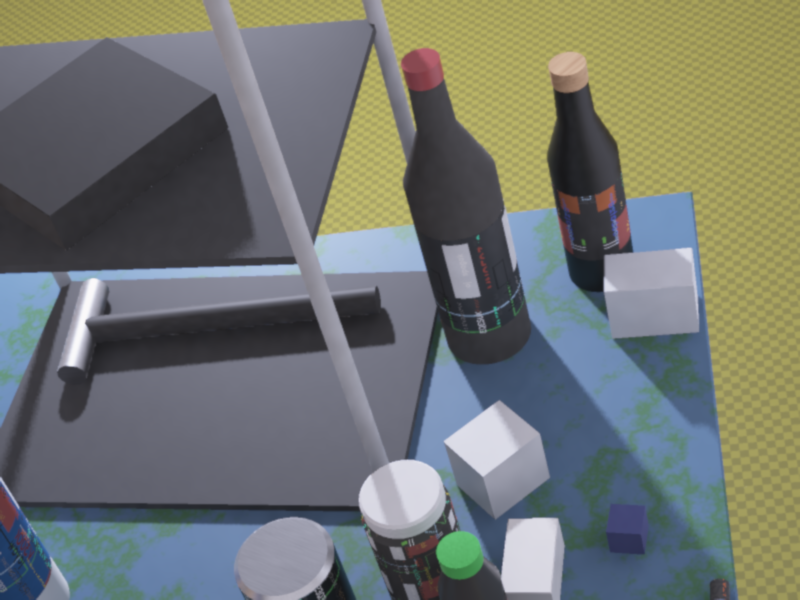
depth of the box at pixel x=651, y=293 1.29 m
Would you say the bottle at pixel x=461, y=224 or the point at x=218, y=330 is farther from the camera? the point at x=218, y=330
How far is the box at pixel x=651, y=293 to the cube at pixel x=627, y=529? 0.22 m
Out of the point at x=525, y=319 and the cube at pixel x=627, y=529, which is closer in? the cube at pixel x=627, y=529
